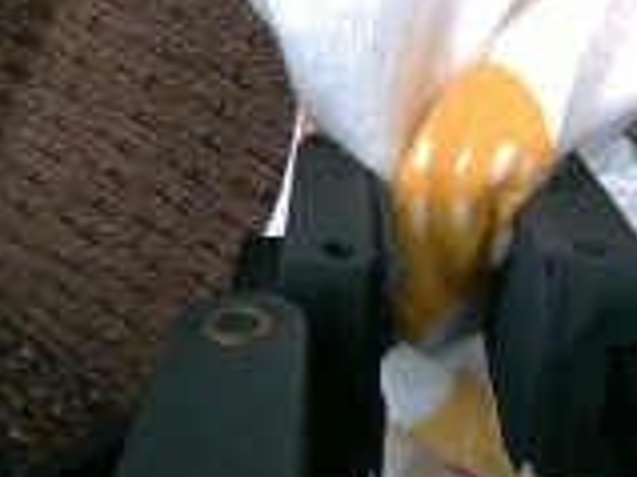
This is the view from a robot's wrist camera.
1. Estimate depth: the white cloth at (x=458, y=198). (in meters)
About 0.09 m from the camera.
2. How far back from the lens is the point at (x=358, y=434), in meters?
It's roughly 0.08 m from the lens.
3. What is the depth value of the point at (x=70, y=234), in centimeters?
Its depth is about 31 cm.
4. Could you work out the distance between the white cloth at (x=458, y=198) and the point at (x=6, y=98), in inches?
I get 10 in.
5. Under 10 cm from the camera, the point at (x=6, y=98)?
no
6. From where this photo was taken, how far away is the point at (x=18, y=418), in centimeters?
Estimated at 27 cm.
